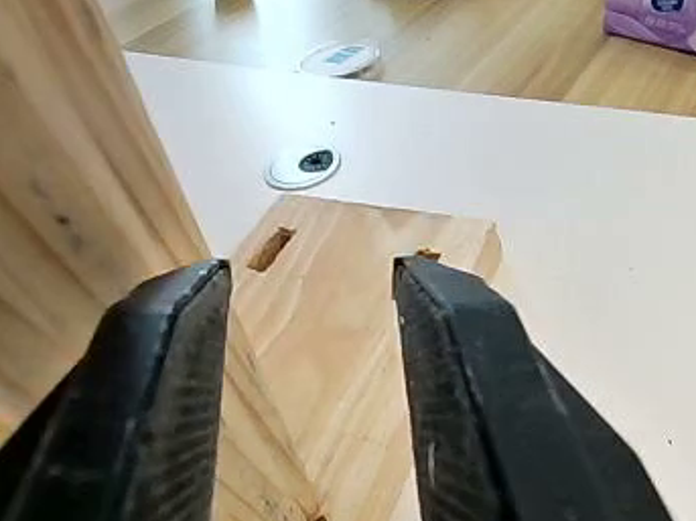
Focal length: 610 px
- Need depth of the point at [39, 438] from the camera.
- The point at [39, 438] is at a depth of 6.2 centimetres.
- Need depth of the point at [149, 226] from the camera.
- The point at [149, 226] is at a depth of 9.8 centimetres.
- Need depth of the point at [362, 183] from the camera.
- The point at [362, 183] is at a depth of 42.6 centimetres.
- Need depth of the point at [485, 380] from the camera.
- The point at [485, 380] is at a depth of 6.5 centimetres.
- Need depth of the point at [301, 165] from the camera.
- The point at [301, 165] is at a depth of 45.9 centimetres.
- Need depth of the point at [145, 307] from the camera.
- The point at [145, 307] is at a depth of 7.0 centimetres.
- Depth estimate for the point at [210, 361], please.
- The distance between the lens and the point at [210, 361] is 7.8 centimetres.
